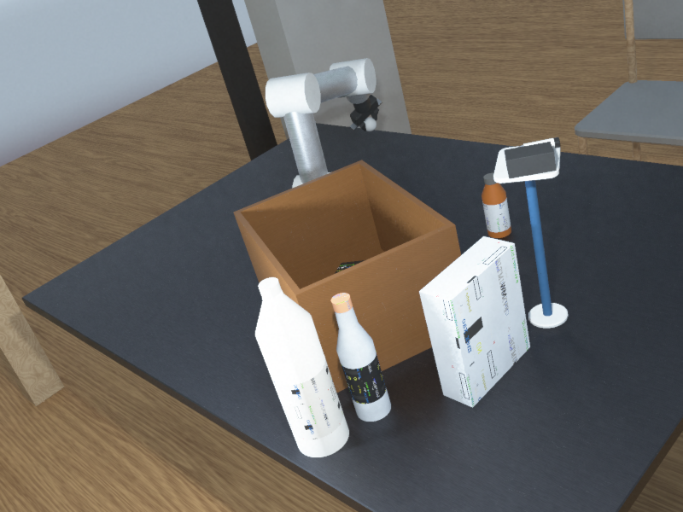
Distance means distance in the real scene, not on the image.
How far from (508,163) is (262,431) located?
607 mm

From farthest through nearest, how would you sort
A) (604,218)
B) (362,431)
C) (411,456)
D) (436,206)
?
(436,206) → (604,218) → (362,431) → (411,456)

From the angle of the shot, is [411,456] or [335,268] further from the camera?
[335,268]

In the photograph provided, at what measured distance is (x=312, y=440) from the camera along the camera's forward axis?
1.167m

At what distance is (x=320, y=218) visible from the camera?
1.604 m

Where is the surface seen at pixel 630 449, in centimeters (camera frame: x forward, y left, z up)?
(104.8, -40.9, -27.4)

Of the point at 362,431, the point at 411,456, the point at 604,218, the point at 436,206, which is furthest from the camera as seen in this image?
the point at 436,206

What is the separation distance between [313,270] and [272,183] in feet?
1.981

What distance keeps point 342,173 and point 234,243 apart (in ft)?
1.481

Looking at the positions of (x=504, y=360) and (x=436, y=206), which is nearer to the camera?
(x=504, y=360)

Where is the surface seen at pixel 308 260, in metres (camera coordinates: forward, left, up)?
(1.635, 0.073, -0.010)

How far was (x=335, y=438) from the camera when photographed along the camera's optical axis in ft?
3.858

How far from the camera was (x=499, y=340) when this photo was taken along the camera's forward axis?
1208 millimetres

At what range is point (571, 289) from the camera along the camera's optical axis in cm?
139.4

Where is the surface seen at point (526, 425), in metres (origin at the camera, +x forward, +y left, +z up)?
(1.134, -0.283, -0.260)

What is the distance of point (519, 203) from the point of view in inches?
67.66

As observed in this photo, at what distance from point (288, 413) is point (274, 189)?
3.539 feet

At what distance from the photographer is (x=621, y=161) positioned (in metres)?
1.767

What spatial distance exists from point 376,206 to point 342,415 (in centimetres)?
55.1

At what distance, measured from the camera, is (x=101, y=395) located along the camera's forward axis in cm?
258.3

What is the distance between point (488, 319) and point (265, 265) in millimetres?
453

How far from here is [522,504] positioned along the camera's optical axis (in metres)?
1.014
